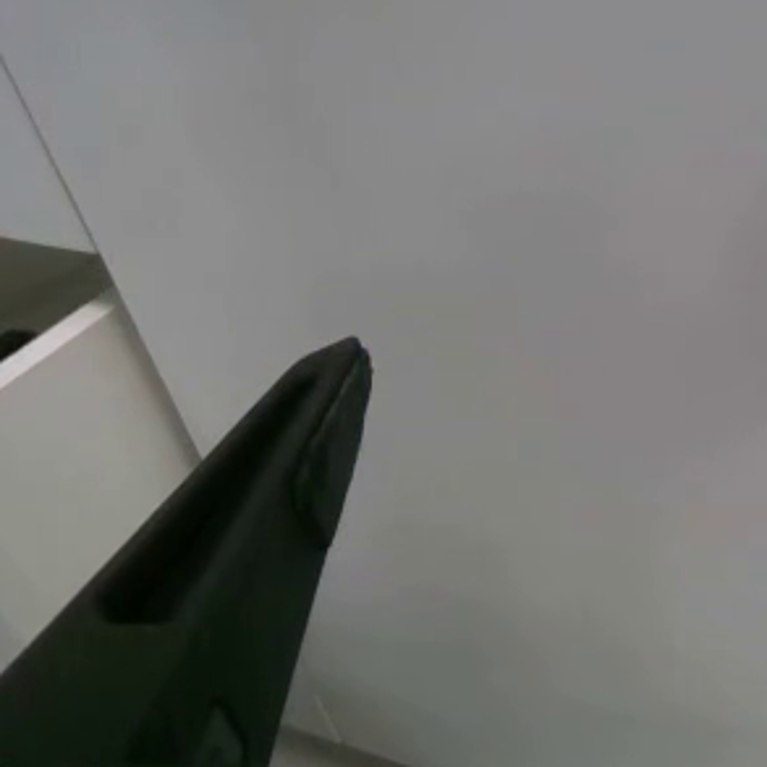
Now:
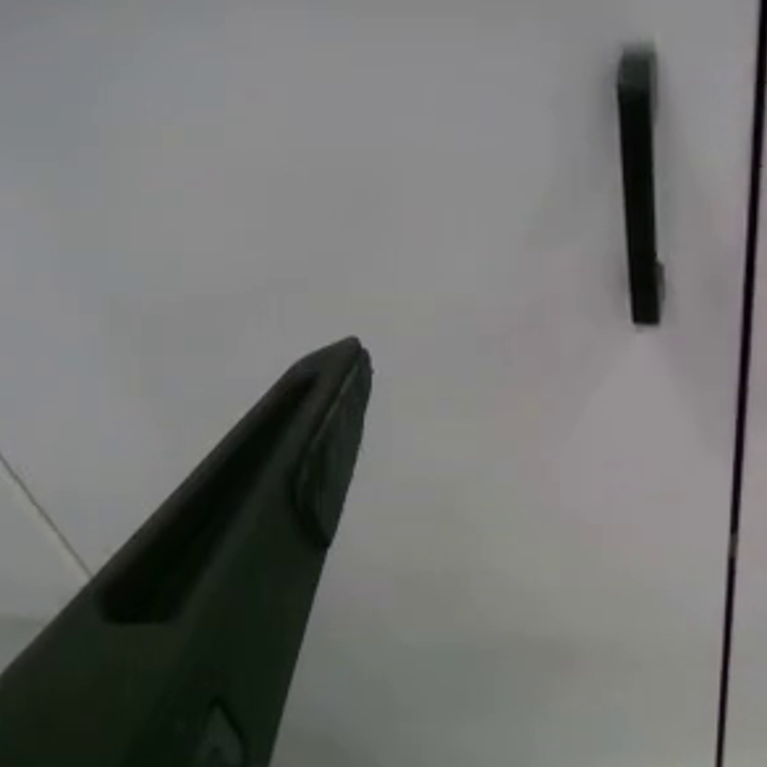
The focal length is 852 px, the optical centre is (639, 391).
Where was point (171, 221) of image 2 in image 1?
[356, 136]
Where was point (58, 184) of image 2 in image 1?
[241, 81]
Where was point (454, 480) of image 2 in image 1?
[626, 488]
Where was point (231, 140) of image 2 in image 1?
[437, 38]
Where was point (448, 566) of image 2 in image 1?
[600, 586]
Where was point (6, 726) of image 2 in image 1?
on the gripper
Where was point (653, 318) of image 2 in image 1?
out of view
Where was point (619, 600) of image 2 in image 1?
out of view
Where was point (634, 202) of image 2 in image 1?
out of view
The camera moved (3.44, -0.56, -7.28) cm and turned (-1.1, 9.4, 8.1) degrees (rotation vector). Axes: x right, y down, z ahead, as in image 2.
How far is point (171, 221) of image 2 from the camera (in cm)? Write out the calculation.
Same point in image 1: (356, 136)
Lens distortion: small
Corrected for the turn = (356, 136) rotated by (1.1, -9.4, -8.1) degrees = (150, 154)
Parallax in y = 154 - 221 = -67 px
Pixels from centre = 154 - 391 = -237 px
Depth = (focal length * move down - pixels from centre * move ahead) / parallax = (852 * (-0.56) - (-237) * (-7.28)) / (-67) = (-477.12 - 1725.36) / (-67) = -2202.48 / (-67) = 32.9 cm
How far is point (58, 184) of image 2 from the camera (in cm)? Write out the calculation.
Same point in image 1: (241, 81)
Lens distortion: too large to triangulate
Estimated depth: about 33.1 cm
